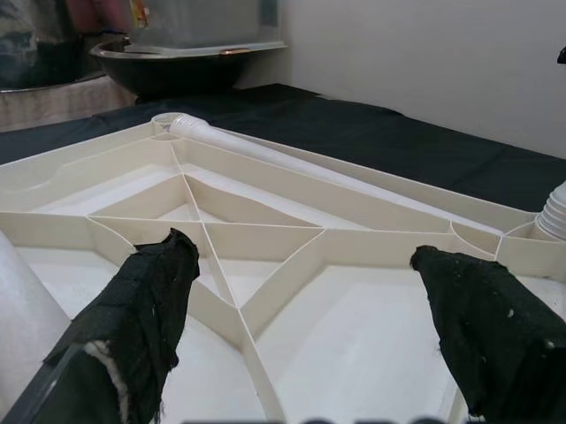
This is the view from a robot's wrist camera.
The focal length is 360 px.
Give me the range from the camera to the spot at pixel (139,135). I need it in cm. 41.8
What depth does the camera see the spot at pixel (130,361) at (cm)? 6.4
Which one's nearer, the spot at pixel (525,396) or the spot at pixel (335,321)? spot at pixel (525,396)
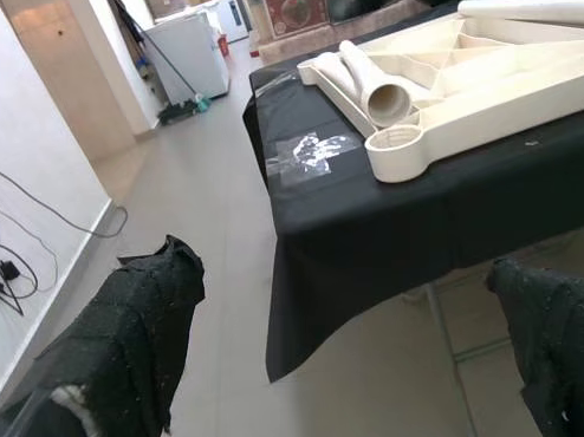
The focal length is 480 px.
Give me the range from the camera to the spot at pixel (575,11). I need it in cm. 58.5
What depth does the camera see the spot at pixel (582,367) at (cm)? 7.2
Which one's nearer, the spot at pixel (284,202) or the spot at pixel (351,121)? spot at pixel (284,202)
